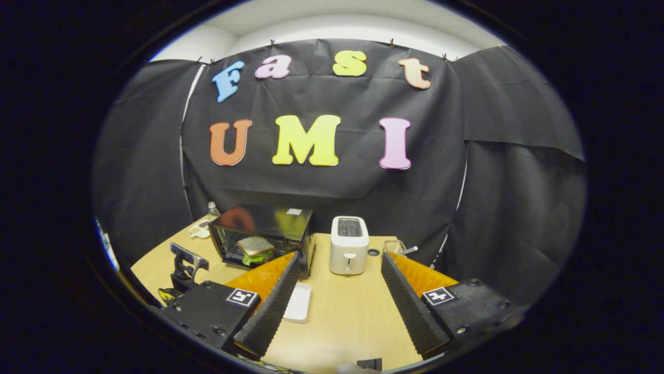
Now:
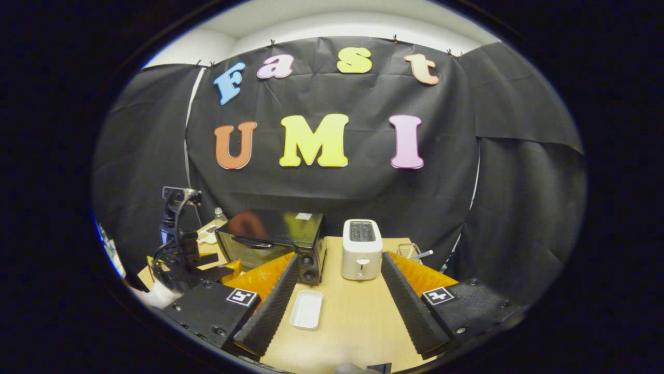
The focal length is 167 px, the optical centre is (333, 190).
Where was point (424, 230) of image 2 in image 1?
[410, 229]
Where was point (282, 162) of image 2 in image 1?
[275, 160]
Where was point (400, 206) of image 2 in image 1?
[387, 206]
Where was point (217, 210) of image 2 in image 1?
[210, 204]
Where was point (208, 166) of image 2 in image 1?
[202, 162]
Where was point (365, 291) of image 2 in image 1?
[353, 285]
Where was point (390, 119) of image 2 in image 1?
[380, 122]
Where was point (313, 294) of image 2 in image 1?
[302, 287]
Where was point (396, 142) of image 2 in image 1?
[385, 144]
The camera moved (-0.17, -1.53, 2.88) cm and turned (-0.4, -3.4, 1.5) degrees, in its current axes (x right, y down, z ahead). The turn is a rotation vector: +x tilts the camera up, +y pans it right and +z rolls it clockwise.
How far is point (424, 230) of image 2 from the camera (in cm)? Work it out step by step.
Match in image 1: (410, 229)
Lens distortion: too large to triangulate
Depth by eye ~ 79.4 cm
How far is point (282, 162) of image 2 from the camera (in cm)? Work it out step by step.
Match in image 1: (275, 160)
Lens distortion: small
Corrected for the turn = (275, 160) rotated by (0.4, 3.4, -1.5) degrees = (285, 161)
Parallax in x = 285 - 282 = 3 px, too small to triangulate
Depth by eye ~ 83.1 cm
